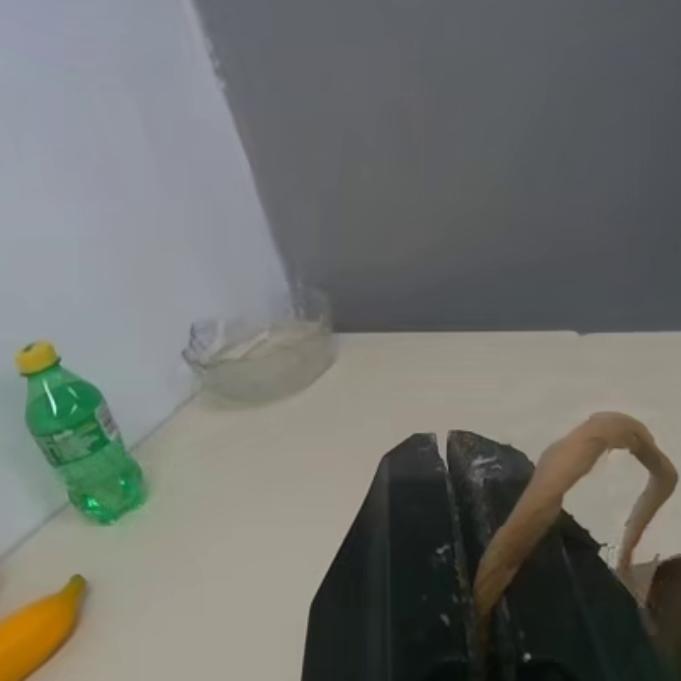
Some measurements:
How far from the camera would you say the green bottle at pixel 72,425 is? Approx. 54.2 cm.
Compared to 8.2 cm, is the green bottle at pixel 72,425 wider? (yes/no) No.
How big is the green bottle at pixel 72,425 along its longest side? Approx. 16.6 cm.
